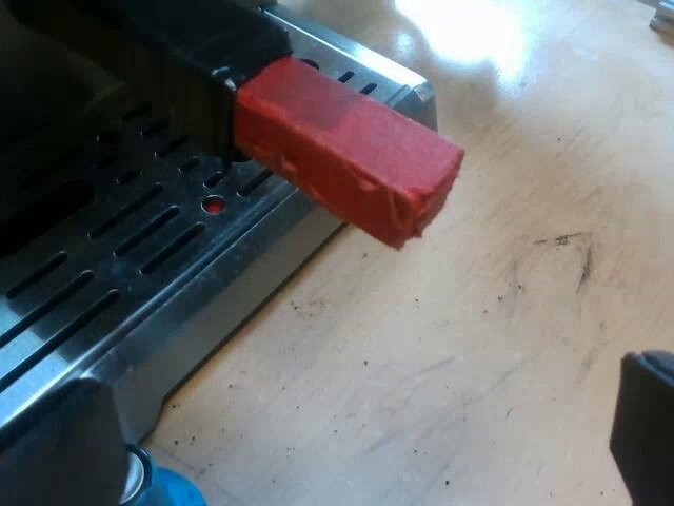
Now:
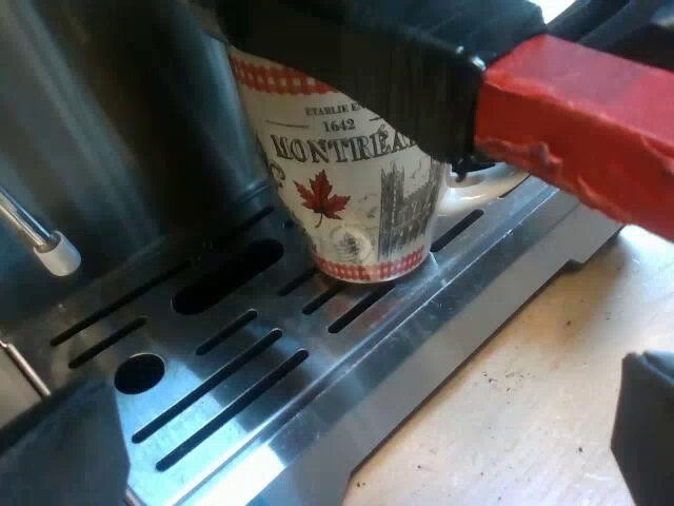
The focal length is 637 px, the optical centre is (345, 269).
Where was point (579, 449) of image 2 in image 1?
[365, 363]
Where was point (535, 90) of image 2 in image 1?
[274, 112]
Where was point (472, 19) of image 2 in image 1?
[229, 41]
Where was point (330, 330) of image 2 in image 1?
[142, 271]
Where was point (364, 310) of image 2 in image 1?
[176, 251]
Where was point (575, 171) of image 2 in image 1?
[306, 177]
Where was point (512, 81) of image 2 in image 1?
[256, 102]
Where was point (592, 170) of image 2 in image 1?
[315, 178]
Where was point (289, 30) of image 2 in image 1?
[72, 21]
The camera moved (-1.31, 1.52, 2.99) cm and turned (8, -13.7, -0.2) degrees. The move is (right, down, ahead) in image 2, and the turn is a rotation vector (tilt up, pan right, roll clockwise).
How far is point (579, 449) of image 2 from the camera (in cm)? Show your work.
Match in image 1: (365, 363)
Lens distortion: small
Corrected for the turn = (365, 363) rotated by (-8, 13.7, 0.2) degrees = (525, 463)
Disparity in x = 525 - 579 = -54 px
Pixels from centre = 525 - 345 = 180 px
Depth = (focal length * move right - pixels from centre * move ahead) / disparity = (637 * (-1.31) - 180 * 2.99) / (-54) = (-834.47 - 538.2) / (-54) = -1372.67 / (-54) = 25.4 cm
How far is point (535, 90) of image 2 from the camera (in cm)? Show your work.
Match in image 1: (274, 112)
Lens distortion: small
Corrected for the turn = (274, 112) rotated by (-8, 13.7, 0.2) degrees = (428, 204)
Disparity in y = 204 - 90 = 114 px
Pixels from centre = 204 - 269 = -65 px
Depth = (focal length * move down - pixels from centre * move ahead) / disparity = (637 * 1.52 - (-65) * 2.99) / 114 = (968.24 - (-194.35)) / 114 = 1162.59 / 114 = 10.2 cm
